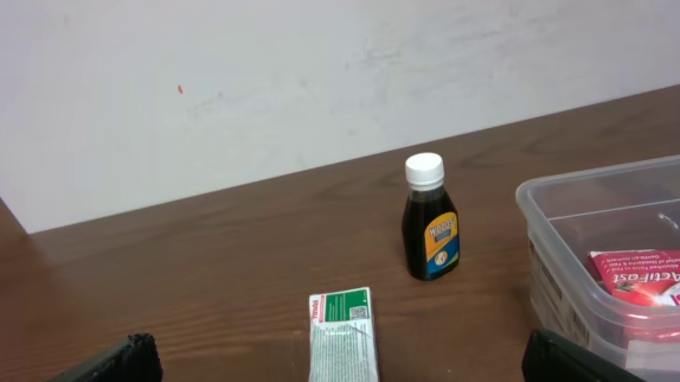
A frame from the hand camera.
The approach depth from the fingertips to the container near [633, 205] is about 0.18 m.
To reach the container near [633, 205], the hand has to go right.
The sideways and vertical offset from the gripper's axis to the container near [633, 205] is 0.22 m right and 0.04 m down.
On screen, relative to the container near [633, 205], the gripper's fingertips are lower.
